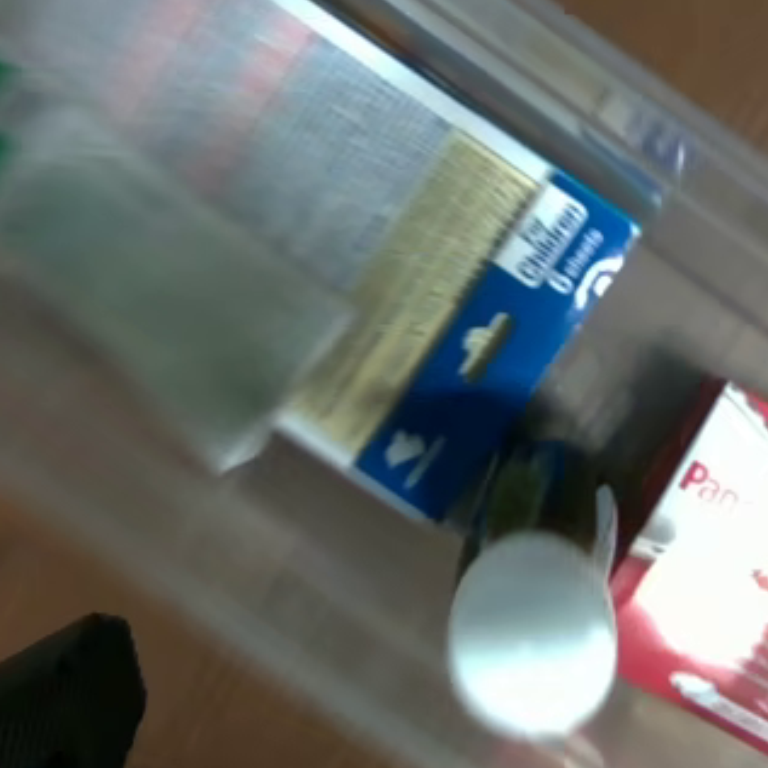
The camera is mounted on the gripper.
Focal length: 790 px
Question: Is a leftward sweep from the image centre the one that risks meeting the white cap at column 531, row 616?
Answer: No.

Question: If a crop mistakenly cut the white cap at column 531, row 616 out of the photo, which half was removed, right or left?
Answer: Right.

